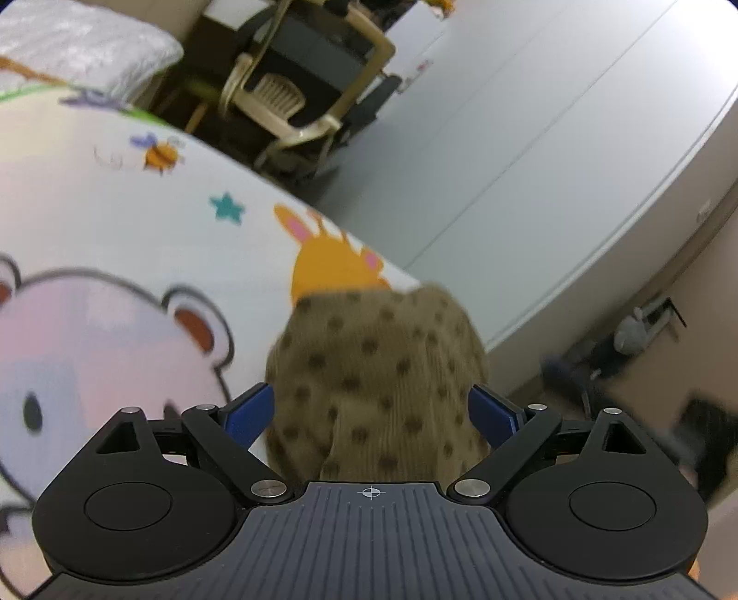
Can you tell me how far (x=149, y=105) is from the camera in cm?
98.6

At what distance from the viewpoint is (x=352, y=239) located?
0.48m

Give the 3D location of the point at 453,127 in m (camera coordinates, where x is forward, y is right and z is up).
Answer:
(1.064, 0.292, 0.618)

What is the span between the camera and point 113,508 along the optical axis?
0.05 m

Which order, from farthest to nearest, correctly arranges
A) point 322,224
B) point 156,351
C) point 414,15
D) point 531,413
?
1. point 414,15
2. point 322,224
3. point 156,351
4. point 531,413

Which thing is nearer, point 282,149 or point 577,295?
point 577,295

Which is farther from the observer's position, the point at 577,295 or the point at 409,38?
the point at 409,38

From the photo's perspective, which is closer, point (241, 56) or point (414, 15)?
point (241, 56)

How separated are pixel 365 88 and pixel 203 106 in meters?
0.77

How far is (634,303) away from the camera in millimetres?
983

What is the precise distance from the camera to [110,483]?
0.165 ft

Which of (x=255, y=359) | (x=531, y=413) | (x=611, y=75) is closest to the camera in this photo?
(x=531, y=413)

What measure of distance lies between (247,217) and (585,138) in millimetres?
860

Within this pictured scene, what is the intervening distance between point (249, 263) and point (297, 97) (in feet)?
3.10

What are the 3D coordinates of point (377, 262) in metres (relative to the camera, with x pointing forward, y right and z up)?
(0.489, 0.012, 0.061)

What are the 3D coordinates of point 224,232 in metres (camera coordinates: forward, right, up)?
(0.310, -0.140, 0.070)

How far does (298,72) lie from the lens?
3.436 feet

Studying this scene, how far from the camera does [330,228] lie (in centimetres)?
45.6

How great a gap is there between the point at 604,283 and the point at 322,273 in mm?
797

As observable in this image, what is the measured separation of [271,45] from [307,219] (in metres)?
1.02

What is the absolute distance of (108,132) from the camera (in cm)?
25.4

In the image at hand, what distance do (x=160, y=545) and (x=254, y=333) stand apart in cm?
22.7

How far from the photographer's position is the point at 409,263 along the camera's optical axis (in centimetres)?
107.8
